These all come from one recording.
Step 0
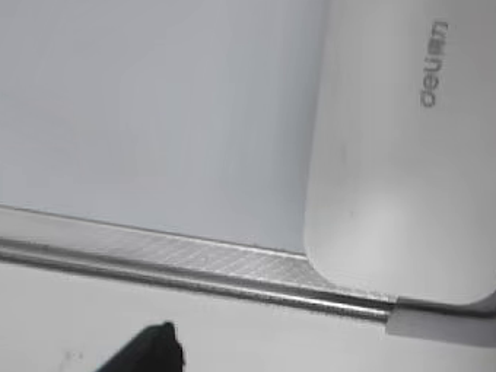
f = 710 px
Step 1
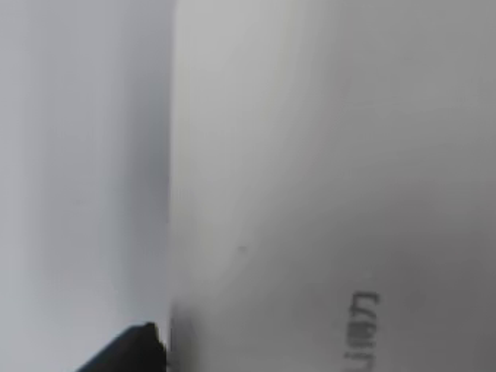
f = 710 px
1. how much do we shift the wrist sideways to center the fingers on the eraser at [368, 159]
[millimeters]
Right: 3 mm
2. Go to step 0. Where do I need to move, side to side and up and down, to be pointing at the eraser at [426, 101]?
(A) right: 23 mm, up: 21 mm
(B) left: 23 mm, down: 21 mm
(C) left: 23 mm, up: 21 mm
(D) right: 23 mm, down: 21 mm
A
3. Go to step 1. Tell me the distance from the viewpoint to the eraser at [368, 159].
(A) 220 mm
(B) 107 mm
B
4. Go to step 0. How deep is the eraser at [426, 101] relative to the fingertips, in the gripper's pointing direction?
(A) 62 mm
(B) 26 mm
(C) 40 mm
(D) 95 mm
D
